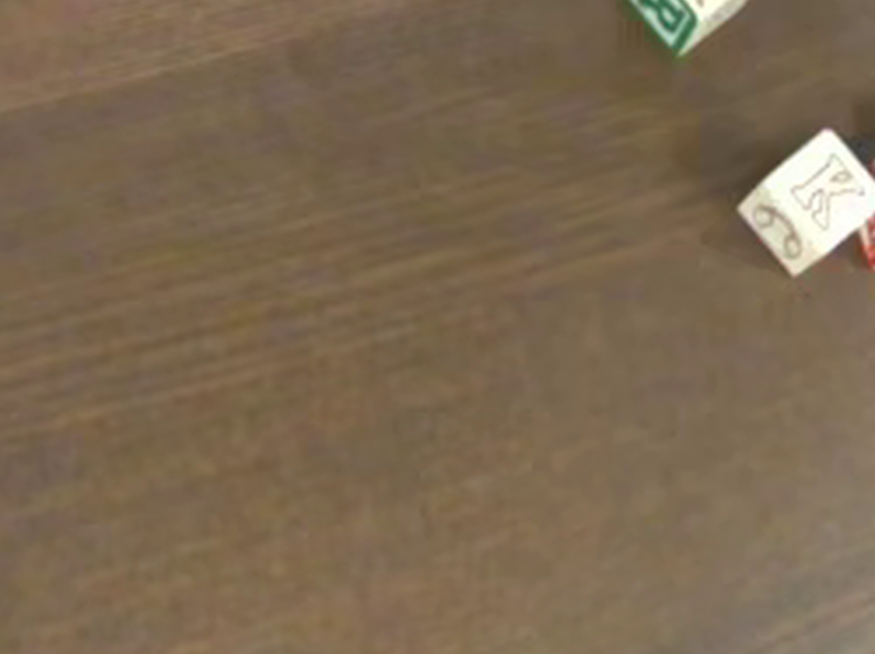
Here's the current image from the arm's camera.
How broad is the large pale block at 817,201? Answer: approx. 36 millimetres
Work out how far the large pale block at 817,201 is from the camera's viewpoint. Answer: approx. 358 millimetres
